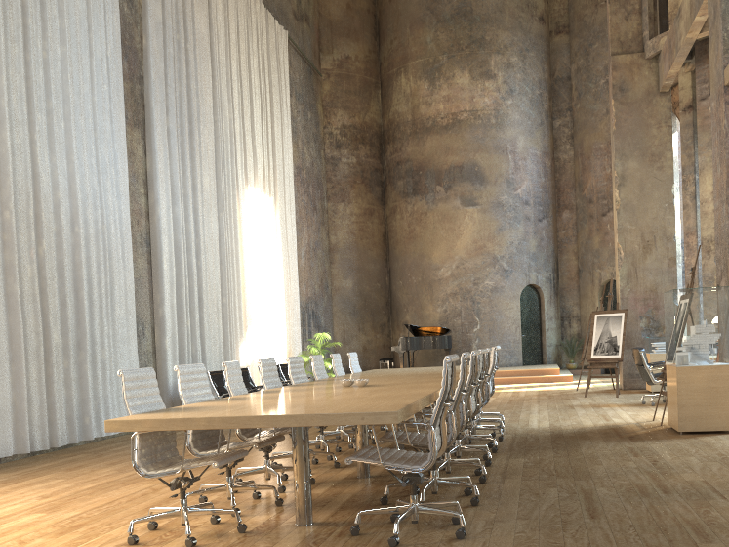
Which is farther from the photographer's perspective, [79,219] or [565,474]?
[79,219]

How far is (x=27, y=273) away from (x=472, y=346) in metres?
15.5

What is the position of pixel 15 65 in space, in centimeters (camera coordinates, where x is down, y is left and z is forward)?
(-230, 392, 1005)

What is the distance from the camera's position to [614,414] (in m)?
11.6

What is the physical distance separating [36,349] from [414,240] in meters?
15.8

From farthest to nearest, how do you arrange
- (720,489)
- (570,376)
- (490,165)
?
1. (490,165)
2. (570,376)
3. (720,489)

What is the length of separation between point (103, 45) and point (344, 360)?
1406 cm

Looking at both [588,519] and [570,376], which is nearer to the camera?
[588,519]

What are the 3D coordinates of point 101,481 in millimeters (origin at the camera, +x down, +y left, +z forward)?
(1848, 2357, 7544)

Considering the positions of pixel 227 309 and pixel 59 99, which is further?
pixel 227 309

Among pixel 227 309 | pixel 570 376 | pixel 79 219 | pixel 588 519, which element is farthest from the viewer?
pixel 570 376

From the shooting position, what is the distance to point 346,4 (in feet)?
84.8

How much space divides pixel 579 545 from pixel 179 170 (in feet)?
36.7

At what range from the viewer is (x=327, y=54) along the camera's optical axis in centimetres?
2542

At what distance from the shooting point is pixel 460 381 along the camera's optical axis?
5566mm

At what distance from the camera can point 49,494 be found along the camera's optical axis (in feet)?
22.6

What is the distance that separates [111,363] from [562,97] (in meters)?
18.0

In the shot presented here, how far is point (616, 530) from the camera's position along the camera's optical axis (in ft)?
15.2

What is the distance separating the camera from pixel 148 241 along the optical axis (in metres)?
13.3

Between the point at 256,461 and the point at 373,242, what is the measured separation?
17523 mm

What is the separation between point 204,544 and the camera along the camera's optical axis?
4790 millimetres

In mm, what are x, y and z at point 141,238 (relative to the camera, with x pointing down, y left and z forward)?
(-504, 3350, 13084)

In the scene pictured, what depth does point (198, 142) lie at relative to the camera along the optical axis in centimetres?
1528
